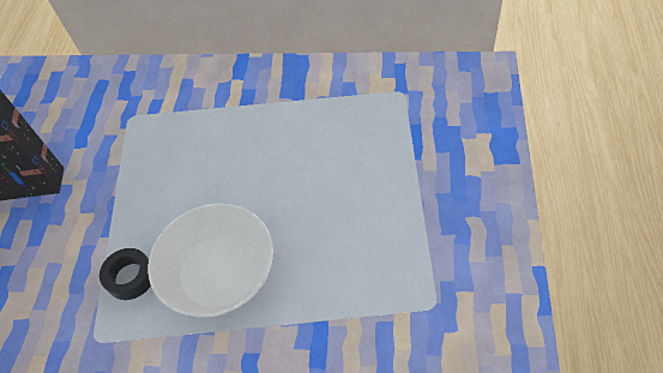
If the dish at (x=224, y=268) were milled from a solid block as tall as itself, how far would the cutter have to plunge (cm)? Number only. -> 3
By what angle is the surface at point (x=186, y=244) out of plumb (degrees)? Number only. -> 40
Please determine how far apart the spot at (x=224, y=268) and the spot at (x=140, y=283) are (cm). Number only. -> 9
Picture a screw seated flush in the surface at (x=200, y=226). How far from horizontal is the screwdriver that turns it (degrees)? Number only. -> 35
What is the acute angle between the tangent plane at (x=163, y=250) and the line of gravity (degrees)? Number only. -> 27
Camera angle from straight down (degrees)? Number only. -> 33
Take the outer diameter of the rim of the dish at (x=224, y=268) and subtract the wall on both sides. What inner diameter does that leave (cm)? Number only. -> 12
